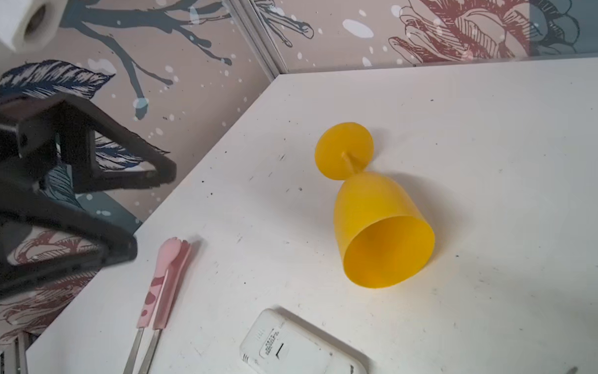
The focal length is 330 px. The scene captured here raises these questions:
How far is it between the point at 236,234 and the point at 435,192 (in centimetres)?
27.9

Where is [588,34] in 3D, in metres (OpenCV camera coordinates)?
(0.342, -0.167, 0.388)

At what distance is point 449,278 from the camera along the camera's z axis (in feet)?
0.93

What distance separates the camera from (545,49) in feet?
1.41

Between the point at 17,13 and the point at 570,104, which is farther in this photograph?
the point at 570,104

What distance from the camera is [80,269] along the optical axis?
17.4 cm

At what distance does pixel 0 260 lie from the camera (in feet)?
0.55

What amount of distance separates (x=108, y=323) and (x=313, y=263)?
0.35m

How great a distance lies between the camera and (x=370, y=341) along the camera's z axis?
28.2cm

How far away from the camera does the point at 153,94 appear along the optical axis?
0.71m

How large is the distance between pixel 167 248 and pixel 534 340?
0.45 metres

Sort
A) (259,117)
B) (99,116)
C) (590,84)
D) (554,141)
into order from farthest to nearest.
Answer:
1. (259,117)
2. (590,84)
3. (554,141)
4. (99,116)

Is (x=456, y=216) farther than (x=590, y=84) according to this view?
No

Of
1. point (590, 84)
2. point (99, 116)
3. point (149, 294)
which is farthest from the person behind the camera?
point (149, 294)

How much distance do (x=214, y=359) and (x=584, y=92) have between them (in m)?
0.47

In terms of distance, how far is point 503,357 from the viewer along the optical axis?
224mm

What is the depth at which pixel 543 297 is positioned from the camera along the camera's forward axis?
236mm

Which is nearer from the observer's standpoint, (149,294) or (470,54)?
(149,294)

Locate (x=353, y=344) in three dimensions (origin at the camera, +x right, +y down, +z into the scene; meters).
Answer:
(0.050, 0.134, 0.288)

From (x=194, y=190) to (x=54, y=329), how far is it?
1.052ft

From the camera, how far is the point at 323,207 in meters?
0.43

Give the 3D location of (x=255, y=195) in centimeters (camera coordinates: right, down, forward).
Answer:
(-6.7, 1.5, 52.8)

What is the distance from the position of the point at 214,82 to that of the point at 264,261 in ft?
1.62
